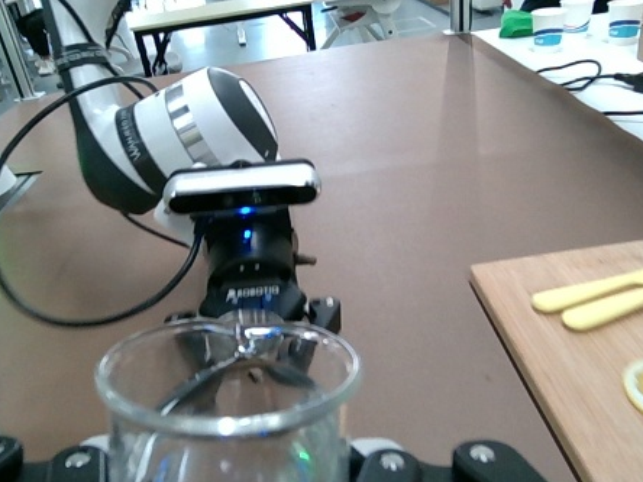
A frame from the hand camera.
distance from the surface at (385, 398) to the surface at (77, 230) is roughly 50.6 cm
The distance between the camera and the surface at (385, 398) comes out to 44.9 cm.
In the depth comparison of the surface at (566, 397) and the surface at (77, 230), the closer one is the surface at (566, 397).
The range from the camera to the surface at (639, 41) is 108.8 cm.
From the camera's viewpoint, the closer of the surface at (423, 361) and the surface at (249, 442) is the surface at (249, 442).
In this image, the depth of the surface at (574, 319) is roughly 46.7 cm.
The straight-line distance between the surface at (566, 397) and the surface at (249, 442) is 35.9 cm.
